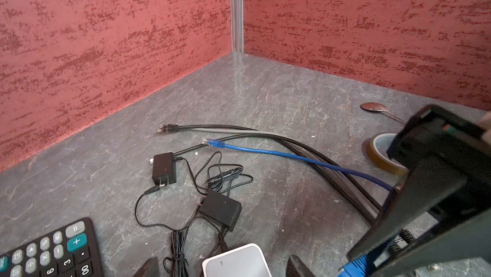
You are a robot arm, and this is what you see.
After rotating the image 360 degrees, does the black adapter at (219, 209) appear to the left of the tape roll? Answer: yes
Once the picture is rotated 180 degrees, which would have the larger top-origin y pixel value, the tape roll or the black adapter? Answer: the tape roll
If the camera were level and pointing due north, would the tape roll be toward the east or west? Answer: east
